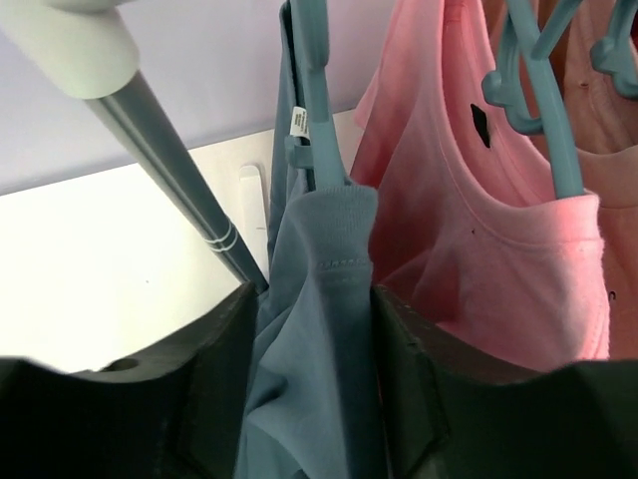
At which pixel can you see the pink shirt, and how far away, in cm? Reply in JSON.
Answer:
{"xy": [478, 230], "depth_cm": 19.0}

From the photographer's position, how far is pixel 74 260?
538mm

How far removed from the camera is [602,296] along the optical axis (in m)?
0.132

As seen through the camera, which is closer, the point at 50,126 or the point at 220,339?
the point at 220,339

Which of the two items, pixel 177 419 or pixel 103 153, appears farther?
pixel 103 153

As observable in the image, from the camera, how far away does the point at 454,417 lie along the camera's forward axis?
0.060 meters

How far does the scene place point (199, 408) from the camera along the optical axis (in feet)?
0.240

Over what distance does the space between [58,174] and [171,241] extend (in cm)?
21.2

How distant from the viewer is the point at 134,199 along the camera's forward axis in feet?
1.848

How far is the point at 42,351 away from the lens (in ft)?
1.649

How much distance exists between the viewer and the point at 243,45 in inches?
17.33

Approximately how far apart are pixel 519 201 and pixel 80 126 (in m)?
0.527

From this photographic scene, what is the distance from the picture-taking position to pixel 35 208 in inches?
22.30

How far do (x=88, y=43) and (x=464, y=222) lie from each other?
0.177 m

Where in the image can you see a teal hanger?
(312, 100)

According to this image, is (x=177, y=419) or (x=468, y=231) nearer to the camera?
(x=177, y=419)

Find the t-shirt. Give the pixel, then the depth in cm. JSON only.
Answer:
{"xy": [322, 338], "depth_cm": 12.4}

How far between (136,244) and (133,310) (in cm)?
9.2

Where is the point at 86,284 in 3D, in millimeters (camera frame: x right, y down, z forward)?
(-321, 57, 527)

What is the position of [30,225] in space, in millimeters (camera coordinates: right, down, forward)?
(-421, -26, 558)
